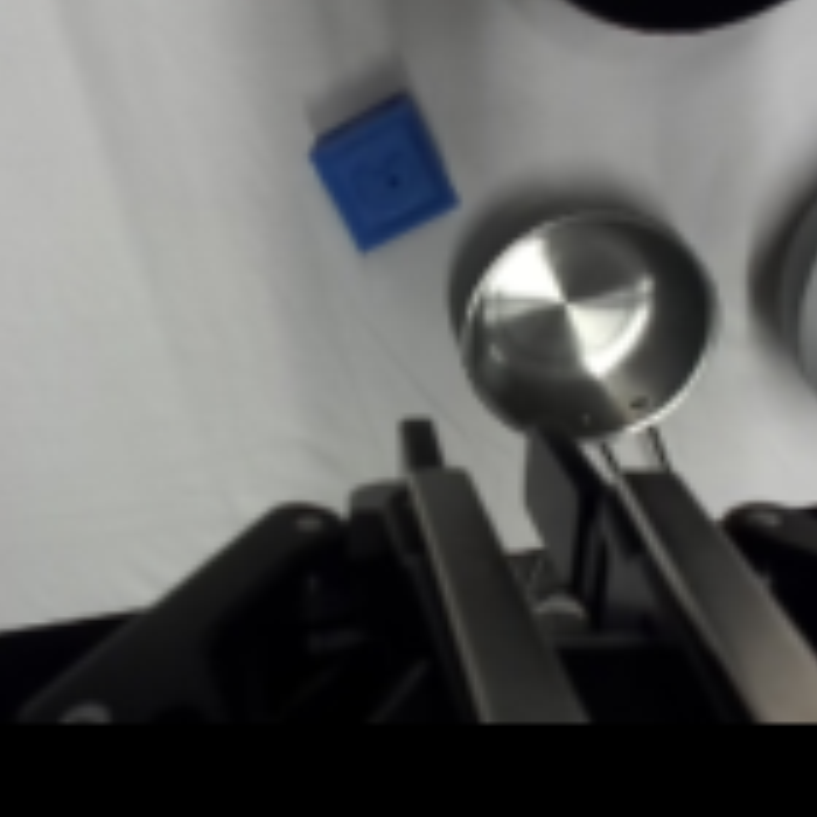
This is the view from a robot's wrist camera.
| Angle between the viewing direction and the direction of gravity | 27 deg |
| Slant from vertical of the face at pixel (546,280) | 88 deg |
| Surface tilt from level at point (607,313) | 2 deg |
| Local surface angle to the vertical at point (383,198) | 88 deg |
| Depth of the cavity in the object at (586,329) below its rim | 0.04 m |
